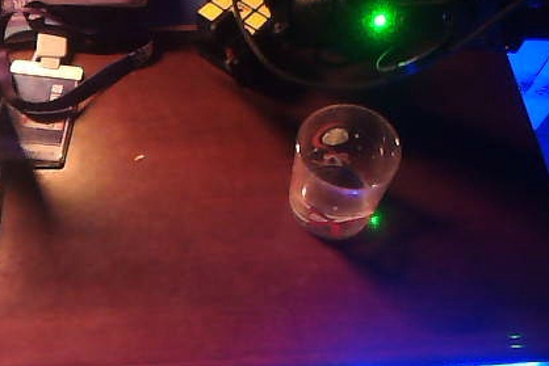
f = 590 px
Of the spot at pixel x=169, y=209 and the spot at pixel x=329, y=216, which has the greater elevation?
spot at pixel x=329, y=216
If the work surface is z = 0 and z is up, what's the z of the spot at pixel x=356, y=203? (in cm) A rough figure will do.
6
